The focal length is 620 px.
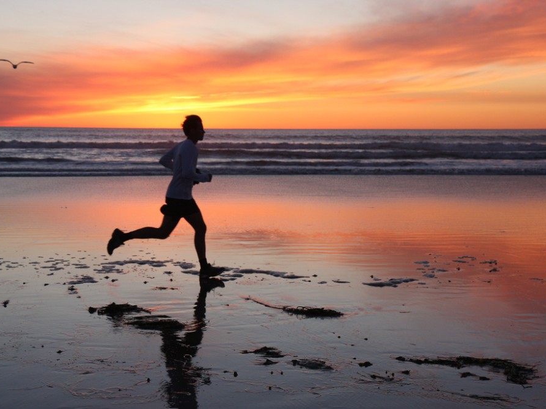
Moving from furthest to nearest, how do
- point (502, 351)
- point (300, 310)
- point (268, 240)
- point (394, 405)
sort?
point (268, 240), point (300, 310), point (502, 351), point (394, 405)

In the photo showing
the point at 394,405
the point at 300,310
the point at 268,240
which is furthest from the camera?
the point at 268,240

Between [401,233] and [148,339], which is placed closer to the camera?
[148,339]

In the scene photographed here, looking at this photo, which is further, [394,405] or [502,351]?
[502,351]

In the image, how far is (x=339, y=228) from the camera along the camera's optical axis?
1014 cm

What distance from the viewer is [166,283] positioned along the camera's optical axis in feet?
20.7

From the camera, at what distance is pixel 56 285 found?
20.3 feet

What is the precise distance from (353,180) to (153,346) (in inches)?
670

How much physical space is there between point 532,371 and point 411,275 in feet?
9.42

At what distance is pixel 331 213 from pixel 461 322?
23.3ft

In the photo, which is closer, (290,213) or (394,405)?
(394,405)

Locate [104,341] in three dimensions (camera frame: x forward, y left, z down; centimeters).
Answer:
(446, 121, 98)

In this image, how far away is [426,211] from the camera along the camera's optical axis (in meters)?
12.3

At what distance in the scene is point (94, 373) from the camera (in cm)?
383

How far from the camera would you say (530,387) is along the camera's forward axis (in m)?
3.64

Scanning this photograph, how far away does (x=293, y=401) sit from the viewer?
3.46 metres

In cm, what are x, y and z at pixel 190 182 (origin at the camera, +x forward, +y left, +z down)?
(661, 87, -23)

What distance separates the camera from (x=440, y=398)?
11.5ft

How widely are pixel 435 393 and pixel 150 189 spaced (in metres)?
14.3

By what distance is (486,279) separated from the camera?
6494 millimetres

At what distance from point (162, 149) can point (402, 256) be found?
108ft

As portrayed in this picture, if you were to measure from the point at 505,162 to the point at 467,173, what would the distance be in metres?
7.89

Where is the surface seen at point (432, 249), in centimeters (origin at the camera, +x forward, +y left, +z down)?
(836, -215, 60)
